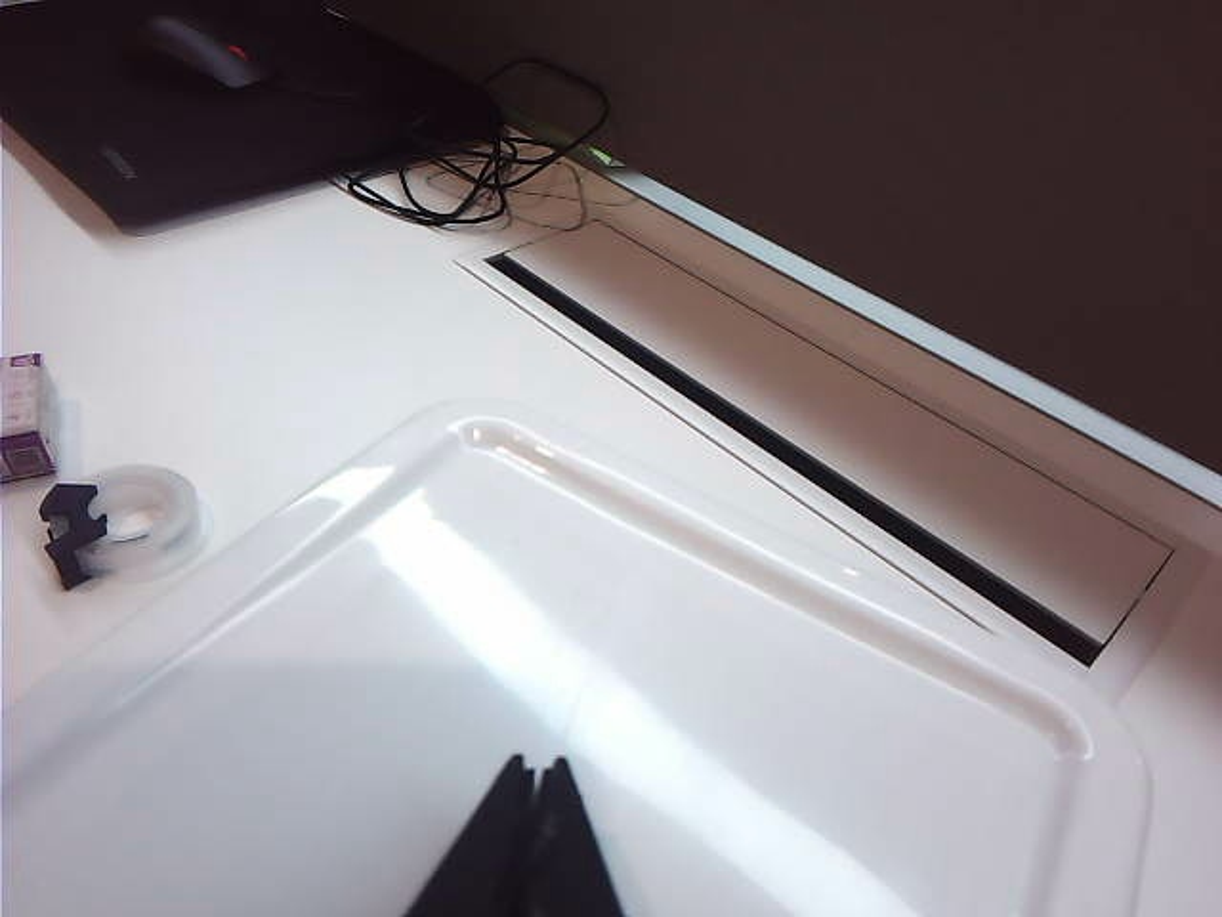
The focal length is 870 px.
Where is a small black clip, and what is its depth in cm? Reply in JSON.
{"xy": [73, 530], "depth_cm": 31.3}
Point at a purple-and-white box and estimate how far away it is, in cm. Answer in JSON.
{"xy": [27, 453], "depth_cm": 34.0}
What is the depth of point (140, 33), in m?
0.60
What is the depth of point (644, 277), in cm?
51.4
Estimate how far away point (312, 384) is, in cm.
41.1
